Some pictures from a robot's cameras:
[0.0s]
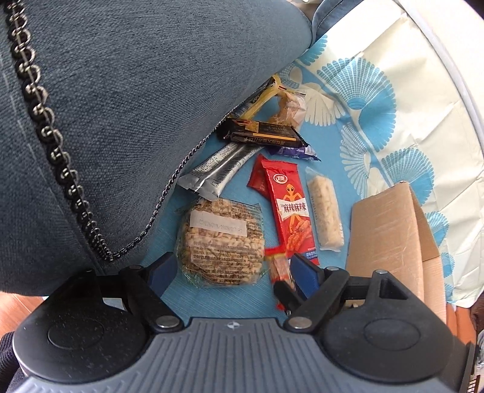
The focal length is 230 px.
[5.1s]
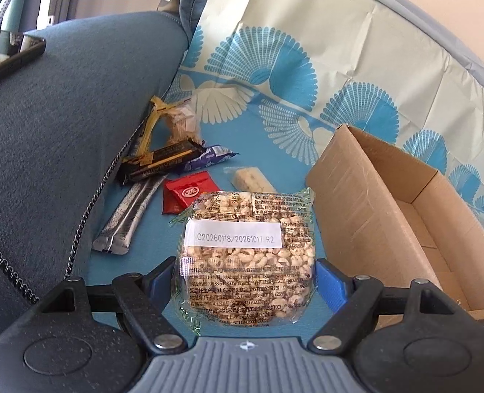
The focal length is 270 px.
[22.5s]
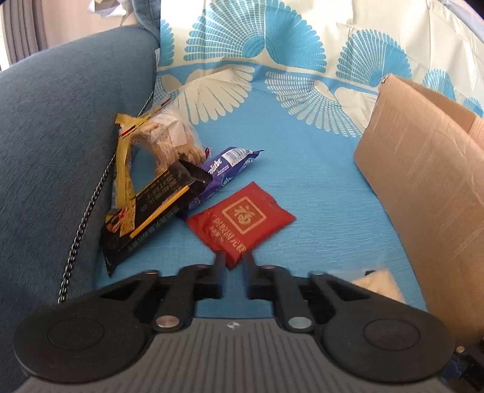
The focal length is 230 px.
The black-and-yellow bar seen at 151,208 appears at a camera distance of 166 mm.
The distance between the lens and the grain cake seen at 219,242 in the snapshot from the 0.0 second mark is 184 mm.
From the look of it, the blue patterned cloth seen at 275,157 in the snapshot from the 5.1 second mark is 507 mm from the camera.
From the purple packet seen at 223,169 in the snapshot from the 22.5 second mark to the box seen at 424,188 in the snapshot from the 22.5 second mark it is 196 mm.
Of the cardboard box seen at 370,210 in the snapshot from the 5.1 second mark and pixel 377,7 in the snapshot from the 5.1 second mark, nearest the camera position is the cardboard box seen at 370,210 in the snapshot from the 5.1 second mark.
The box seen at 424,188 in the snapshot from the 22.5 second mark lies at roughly 153 mm from the camera.
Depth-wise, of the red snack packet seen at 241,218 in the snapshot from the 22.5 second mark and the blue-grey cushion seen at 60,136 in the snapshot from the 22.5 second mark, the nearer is the blue-grey cushion.
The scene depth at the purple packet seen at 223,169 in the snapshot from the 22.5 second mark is 216 mm.
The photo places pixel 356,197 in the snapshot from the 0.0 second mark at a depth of 450 mm.
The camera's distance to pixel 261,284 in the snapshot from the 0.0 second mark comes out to 222 mm.
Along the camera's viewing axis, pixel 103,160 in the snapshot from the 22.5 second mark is 184 mm out.
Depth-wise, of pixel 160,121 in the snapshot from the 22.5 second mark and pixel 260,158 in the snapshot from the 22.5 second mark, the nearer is pixel 160,121 in the snapshot from the 22.5 second mark.
